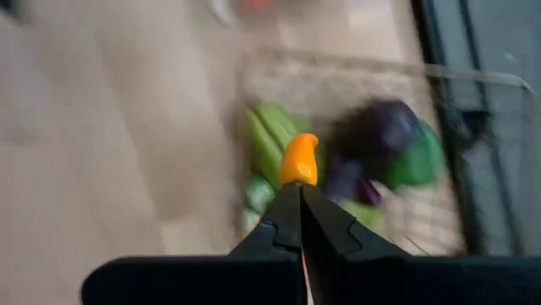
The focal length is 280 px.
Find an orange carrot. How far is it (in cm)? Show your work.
Location: (297, 159)
Endpoints: (283, 159), (316, 160)
Size in pixels = √((316 − 283)² + (160 − 159)²) = 33 px
True size ≈ 1.4 cm
Depth = focal length × true size / size in pixels = 280 × 1.4 / 33 = 11.9 cm
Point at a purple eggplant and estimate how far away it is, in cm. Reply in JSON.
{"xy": [385, 127], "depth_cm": 24.9}
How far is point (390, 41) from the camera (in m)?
0.360
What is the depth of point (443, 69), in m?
0.367
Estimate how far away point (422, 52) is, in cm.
37.4
